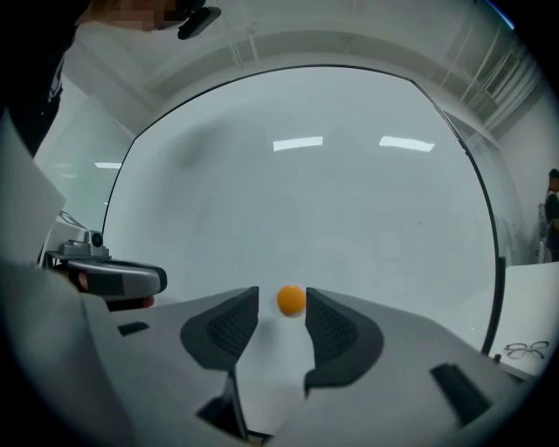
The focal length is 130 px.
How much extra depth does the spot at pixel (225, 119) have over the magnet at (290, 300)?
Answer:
9.4 cm
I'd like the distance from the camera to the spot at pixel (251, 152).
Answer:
18.5 cm
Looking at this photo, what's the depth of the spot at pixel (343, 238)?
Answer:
13.6 cm
